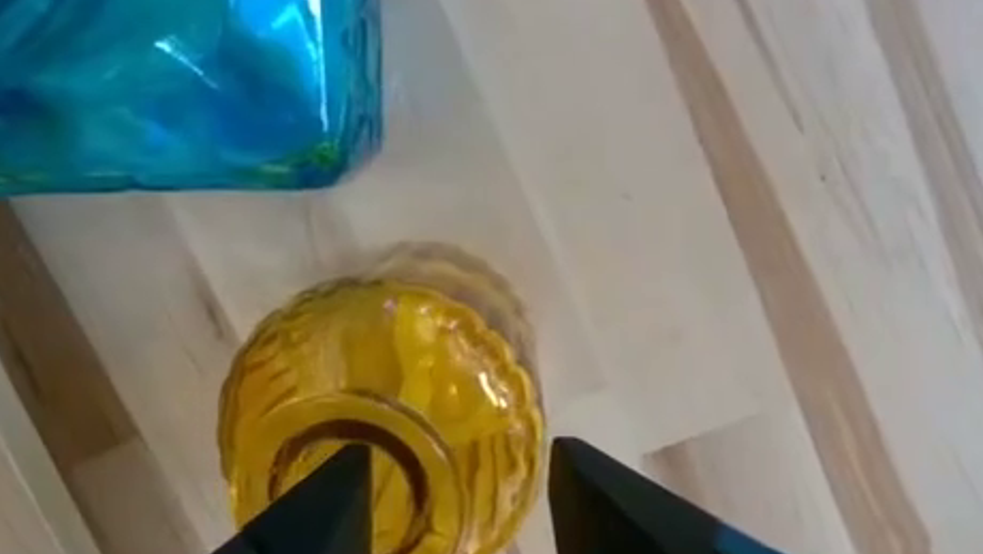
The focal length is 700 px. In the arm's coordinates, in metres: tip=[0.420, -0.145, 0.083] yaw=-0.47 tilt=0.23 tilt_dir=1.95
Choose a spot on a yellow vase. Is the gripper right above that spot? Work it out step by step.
Yellow vase: pixel (387, 362)
Going straight down, the gripper lands at: (467, 462)
Error right in the picture ≈ -0.014 m
Error up in the picture ≈ 0.016 m
Picture right, in the arm's axes = (cos(yaw), sin(yaw)) = (cos(-0.47), sin(-0.47)) = (0.892, -0.453)
Picture up, in the arm's axes = (-sin(yaw), cos(yaw)) = (0.453, 0.892)
Move = error right × picture right + error up × picture up = -0.014 × (0.892, -0.453) + 0.016 × (0.453, 0.892) = (-0.005, 0.021) m
Target = tip + move = (0.420, -0.145) + (-0.005, 0.021) = (0.415, -0.124) m
Distance to move = √((-0.005)² + 0.021²) = 0.022 m
Lined up (within 0.02 m)? 0.022 ≥ 0.02, so no
